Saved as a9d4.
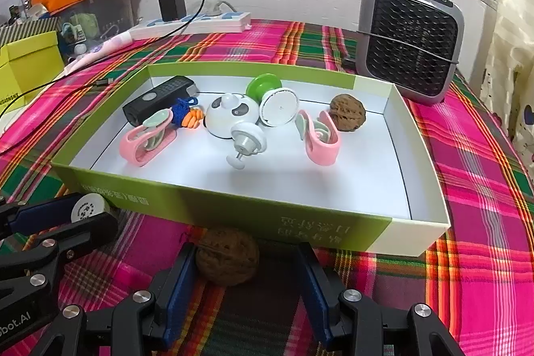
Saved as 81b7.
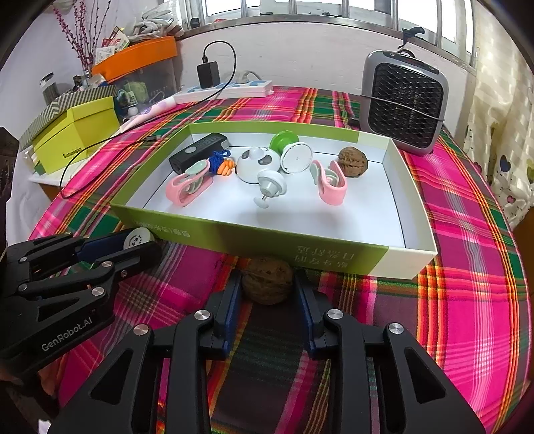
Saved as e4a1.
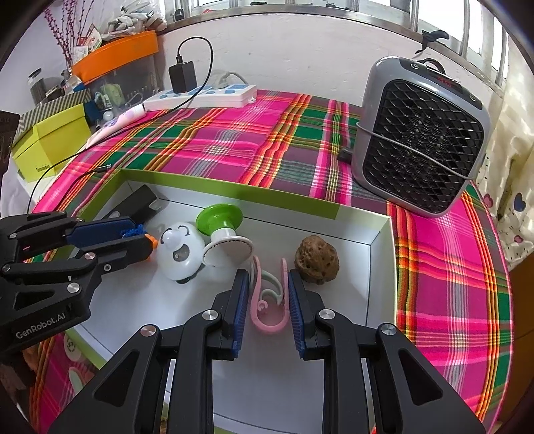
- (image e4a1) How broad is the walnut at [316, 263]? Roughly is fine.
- 1 inch
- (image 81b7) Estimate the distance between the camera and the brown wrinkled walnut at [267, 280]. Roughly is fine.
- The depth is 4 inches.
